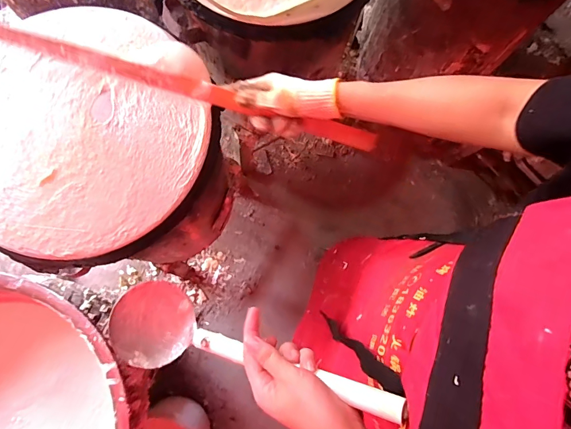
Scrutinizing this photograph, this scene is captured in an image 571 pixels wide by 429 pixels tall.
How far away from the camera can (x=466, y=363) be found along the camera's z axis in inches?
10.26

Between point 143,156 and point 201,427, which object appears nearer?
point 143,156

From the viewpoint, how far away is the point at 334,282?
0.769 m

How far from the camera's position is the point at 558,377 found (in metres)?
0.208

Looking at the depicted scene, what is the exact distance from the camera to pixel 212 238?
92.9 centimetres

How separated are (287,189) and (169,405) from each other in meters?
0.821

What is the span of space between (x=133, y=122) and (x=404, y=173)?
1.140 metres

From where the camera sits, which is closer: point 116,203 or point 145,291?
point 145,291

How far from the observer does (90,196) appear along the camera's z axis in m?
0.504

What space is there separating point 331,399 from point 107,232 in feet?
1.167

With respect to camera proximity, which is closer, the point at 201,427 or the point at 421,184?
the point at 201,427

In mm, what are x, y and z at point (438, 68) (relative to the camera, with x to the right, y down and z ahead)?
(374, -358, 912)

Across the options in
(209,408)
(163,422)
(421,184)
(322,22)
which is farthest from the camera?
(421,184)

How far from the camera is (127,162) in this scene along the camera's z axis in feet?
1.687

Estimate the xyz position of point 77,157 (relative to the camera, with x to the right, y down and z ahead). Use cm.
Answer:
(-29.0, -7.9, 50.9)

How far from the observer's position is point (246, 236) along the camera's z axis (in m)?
1.373

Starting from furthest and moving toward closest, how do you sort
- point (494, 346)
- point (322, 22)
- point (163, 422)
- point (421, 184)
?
point (421, 184), point (163, 422), point (322, 22), point (494, 346)

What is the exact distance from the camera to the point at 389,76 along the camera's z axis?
41.55 inches

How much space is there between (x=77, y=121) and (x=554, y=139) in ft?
1.833

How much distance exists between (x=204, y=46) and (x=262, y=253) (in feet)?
2.573

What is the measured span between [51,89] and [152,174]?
0.651 feet

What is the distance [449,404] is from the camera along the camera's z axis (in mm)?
256

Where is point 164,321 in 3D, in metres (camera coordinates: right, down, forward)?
(-0.148, 0.129, 0.459)
